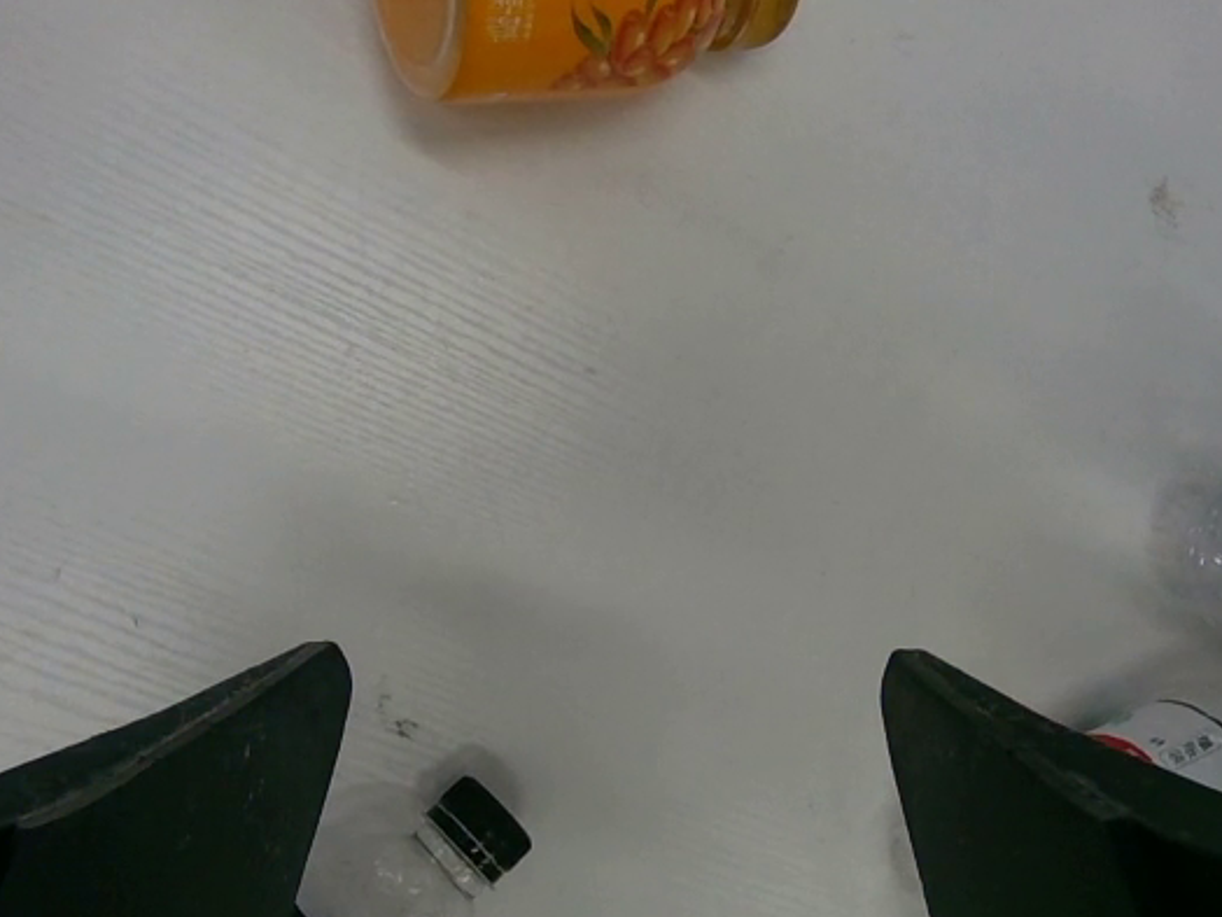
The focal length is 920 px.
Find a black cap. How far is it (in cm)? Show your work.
Position in the image: (483, 831)
Opposite edges: (447, 794), (516, 864)
Apparent size = √((516 - 447)² + (864 - 794)²) = 98 px
Physical size ≈ 3.0 cm
Distance = focal length × physical size / apparent size = 920 × 3.0 / 98 = 28.2 cm
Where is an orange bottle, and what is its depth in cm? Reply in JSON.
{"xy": [462, 43], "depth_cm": 21.6}
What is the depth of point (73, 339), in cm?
24.8
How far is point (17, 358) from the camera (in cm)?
24.5
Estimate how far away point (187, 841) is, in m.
0.099
